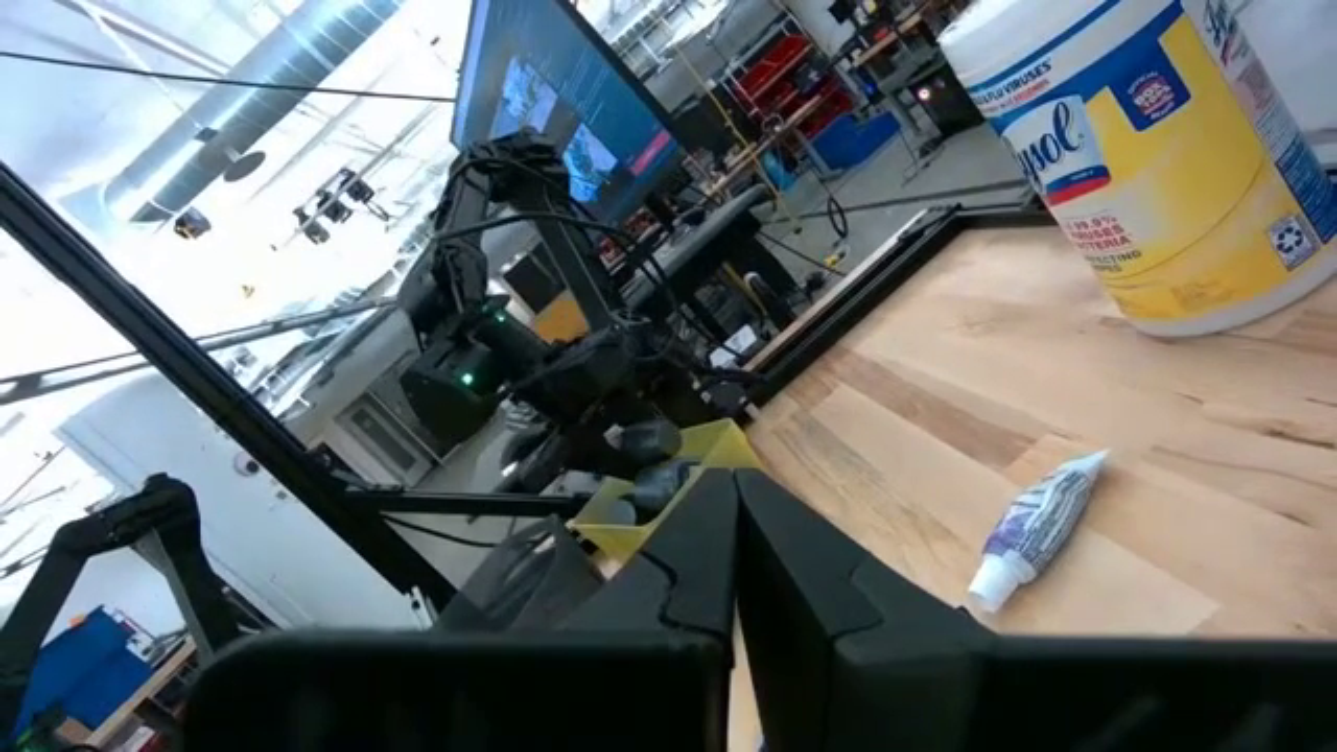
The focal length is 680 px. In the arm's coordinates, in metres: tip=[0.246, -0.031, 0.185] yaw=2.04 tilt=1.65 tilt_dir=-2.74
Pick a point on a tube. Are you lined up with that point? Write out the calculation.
Tube: pixel (1033, 531)
Spot straight below the gripper: below the picture
Error right in the picture ≈ 0.055 m
Error up in the picture ≈ 0.192 m
Picture right, in the arm's axes = (cos(yaw), sin(yaw)) = (cos(2.04), sin(2.04)) = (-0.452, 0.892)
Picture up, in the arm's axes = (-sin(yaw), cos(yaw)) = (-0.892, -0.452)
Move = error right × picture right + error up × picture up = 0.055 × (-0.452, 0.892) + 0.192 × (-0.892, -0.452) = (-0.196, -0.038) m
Target = tip + move = (0.246, -0.031) + (-0.196, -0.038) = (0.050, -0.069) m
Distance to move = √((-0.196)² + (-0.038)²) = 0.200 m
Lined up (within 0.02 m)? 0.200 ≥ 0.02, so no
